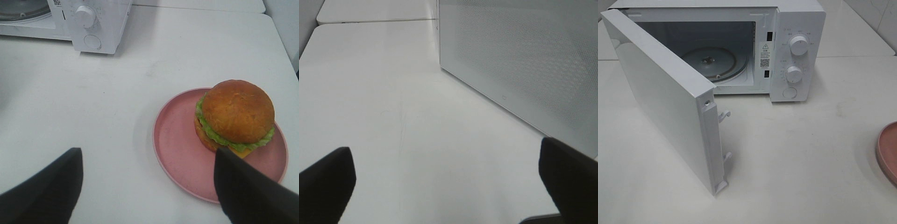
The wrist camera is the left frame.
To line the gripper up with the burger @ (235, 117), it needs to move 11.5 cm right.
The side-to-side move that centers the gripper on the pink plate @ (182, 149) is 5.8 cm right.
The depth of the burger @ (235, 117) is 30.2 cm.
